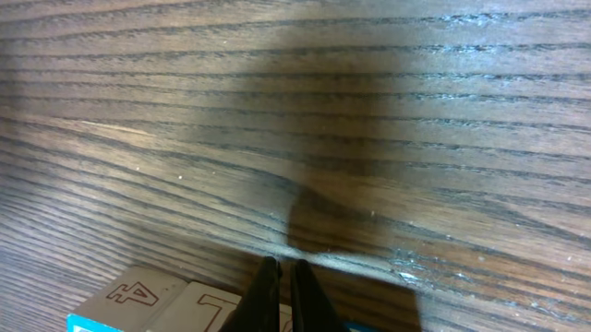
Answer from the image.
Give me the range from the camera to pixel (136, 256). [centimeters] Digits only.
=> 12.8
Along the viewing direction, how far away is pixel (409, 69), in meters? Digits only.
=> 0.086
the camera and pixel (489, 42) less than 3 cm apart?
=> No.
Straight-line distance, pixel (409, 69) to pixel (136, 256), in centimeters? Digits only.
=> 12.9
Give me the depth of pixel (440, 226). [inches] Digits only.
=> 3.7
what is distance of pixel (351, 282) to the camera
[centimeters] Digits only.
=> 10.7
